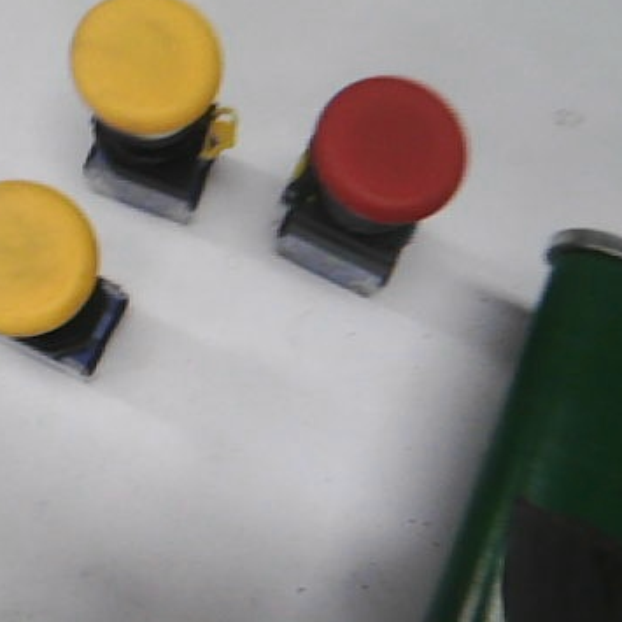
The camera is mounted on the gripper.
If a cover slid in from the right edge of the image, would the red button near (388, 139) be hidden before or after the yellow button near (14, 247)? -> Before
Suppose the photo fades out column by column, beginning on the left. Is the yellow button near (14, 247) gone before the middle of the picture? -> Yes
